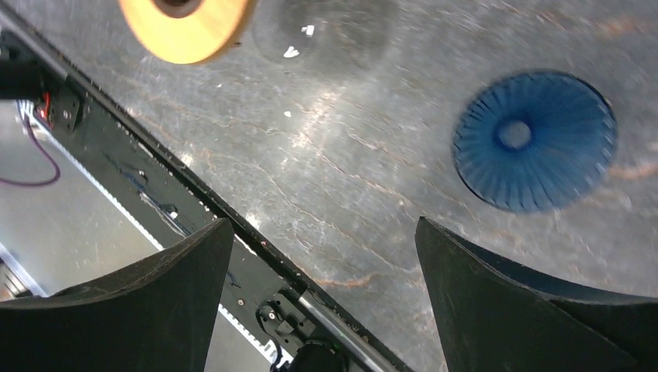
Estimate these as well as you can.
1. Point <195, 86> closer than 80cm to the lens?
Yes.
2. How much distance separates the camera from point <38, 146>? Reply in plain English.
It's 57.7cm away.
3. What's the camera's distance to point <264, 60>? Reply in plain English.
Point <264, 60> sits about 37.1cm away.
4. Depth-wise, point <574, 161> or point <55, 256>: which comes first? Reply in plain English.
Point <574, 161>, I think.
